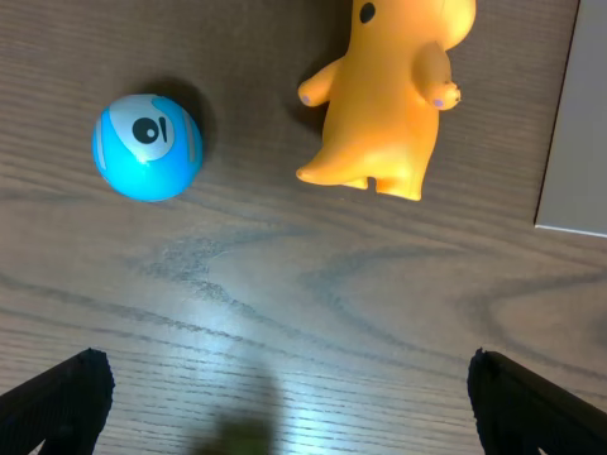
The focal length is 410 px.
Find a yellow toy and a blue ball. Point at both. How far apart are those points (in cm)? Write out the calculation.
Yellow toy: pixel (388, 87), depth ≈ 20.5 cm
Blue ball: pixel (147, 138), depth ≈ 20.4 cm
Offset across the image ≈ 12.3 cm
Depth offset = 20.5 − 20.4 = 0.1 cm
Total distance = √(offset across the image² + depth offset²) = √(12.3² + 0.1²) = 12.3 cm
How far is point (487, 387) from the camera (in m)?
0.085
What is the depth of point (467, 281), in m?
0.281
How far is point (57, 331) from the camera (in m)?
0.270
